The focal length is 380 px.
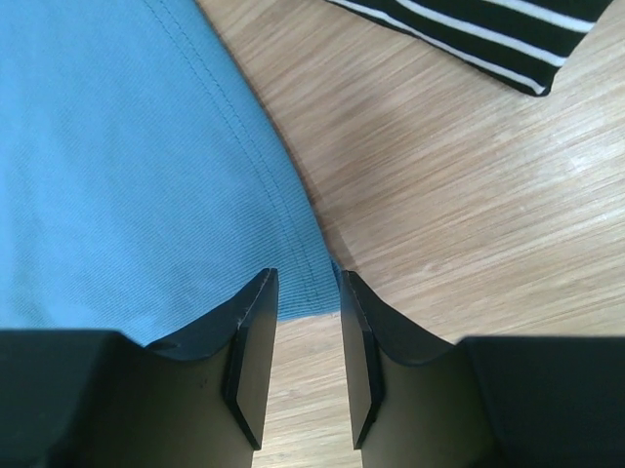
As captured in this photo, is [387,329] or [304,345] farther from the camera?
[304,345]

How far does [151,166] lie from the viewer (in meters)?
0.183

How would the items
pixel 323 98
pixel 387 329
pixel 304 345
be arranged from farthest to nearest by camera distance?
pixel 304 345 > pixel 323 98 > pixel 387 329

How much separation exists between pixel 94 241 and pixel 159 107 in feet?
0.287

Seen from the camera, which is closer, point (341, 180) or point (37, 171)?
point (341, 180)

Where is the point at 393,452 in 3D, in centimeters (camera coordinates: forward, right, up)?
(6.6, 1.4, -3.8)

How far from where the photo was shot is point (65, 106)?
186 millimetres

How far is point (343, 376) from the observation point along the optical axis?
0.196 meters

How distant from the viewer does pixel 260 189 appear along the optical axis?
0.553 feet

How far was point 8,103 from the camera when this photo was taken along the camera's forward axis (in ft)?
0.635

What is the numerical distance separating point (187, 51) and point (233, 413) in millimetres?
143

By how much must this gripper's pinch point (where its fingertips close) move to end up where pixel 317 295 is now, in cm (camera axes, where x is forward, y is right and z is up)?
(2.7, 0.5, -1.1)

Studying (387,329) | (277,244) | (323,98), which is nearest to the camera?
(387,329)

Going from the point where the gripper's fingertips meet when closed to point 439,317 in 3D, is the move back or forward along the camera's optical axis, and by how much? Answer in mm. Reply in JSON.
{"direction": "forward", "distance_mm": 20}

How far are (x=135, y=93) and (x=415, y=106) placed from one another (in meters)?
0.124

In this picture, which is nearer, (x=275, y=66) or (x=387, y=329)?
(x=387, y=329)

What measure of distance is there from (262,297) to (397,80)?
0.093 meters

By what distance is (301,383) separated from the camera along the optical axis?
206 millimetres

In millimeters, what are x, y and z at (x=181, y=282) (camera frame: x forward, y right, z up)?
(198, -69, -25)

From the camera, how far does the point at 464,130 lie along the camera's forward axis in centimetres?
14.0

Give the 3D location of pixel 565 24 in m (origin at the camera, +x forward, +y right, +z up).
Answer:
(0.101, 0.067, 0.056)

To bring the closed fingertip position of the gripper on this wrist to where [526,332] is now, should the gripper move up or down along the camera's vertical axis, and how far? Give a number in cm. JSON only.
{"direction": "down", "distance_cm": 2.4}

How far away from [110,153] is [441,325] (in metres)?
0.178

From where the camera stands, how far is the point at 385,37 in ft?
0.450

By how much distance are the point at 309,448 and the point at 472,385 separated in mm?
218

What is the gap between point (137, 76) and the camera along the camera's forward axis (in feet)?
0.554

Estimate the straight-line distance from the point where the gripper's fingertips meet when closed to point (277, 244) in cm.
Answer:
3.1
